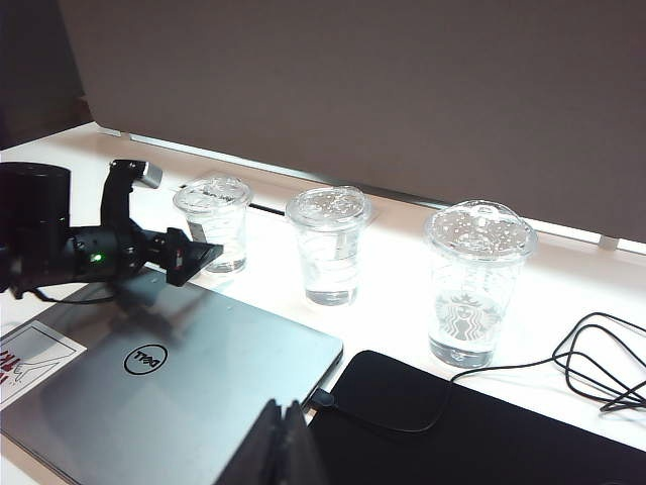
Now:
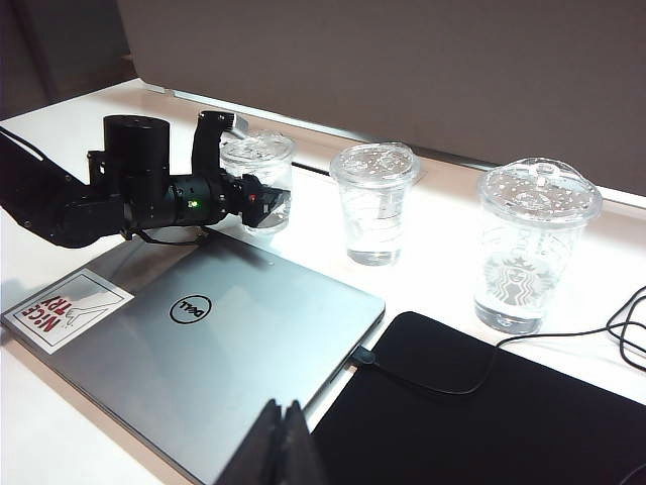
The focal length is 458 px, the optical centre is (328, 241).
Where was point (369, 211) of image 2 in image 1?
[325, 253]
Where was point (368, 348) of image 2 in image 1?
[327, 390]
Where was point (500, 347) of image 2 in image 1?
[454, 381]
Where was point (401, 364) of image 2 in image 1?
[359, 404]
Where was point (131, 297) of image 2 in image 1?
[84, 349]
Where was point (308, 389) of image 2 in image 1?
hidden
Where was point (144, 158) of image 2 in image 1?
moved
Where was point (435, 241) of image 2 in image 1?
[391, 279]
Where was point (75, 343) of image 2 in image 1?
[23, 400]
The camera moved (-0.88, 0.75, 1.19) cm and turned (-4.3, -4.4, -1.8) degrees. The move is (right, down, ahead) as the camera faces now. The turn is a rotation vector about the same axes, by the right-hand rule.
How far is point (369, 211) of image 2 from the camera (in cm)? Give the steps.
Same point in image 1: (325, 253)
Lens distortion: small
Without the rotation = (325, 253) rotated by (4.3, 4.4, 1.8) degrees = (360, 219)
Disparity in x = 360 − 369 = -9 px, too small to triangulate
Depth ≈ 48.2 cm
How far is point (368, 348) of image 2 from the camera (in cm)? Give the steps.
Same point in image 1: (327, 390)
Lens distortion: small
Without the rotation = (327, 390) rotated by (4.3, 4.4, 1.8) degrees = (358, 354)
Disparity in x = 358 − 368 = -10 px
Pixels from centre = 358 − 328 = 30 px
Depth = (focal length × move right − pixels from centre × move ahead) ÷ disparity = (458 × (-0.88) − 30 × 1.19) ÷ (-10) = (-403.04 − 35.7) ÷ (-10) = -438.74 ÷ (-10) = 43.9 cm
